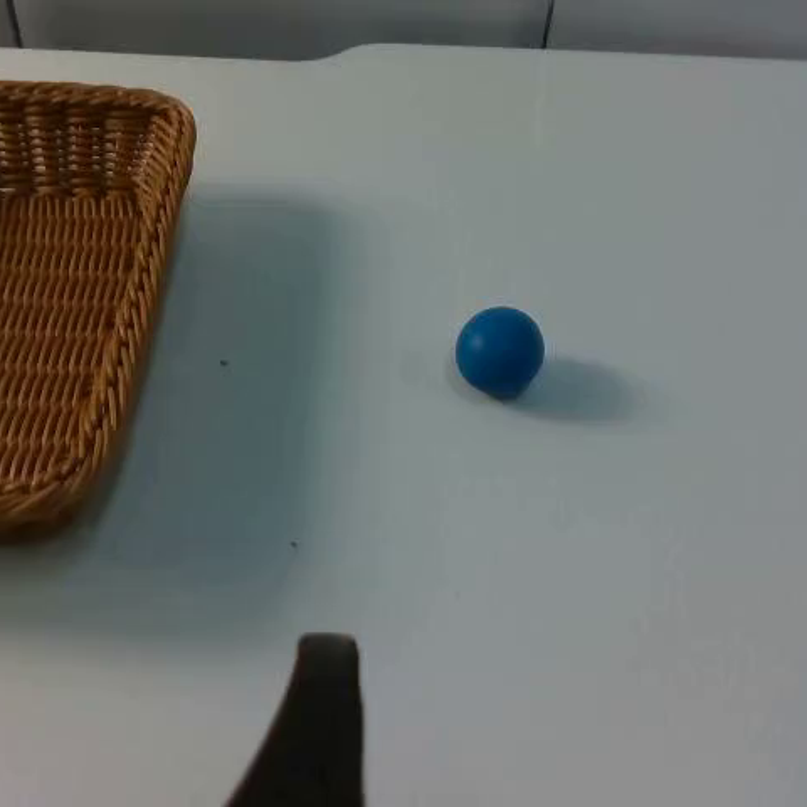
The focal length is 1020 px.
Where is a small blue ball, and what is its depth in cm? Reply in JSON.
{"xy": [501, 352], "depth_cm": 49.4}
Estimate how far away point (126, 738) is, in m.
0.409
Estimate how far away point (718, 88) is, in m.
0.699
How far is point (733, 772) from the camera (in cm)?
39.3
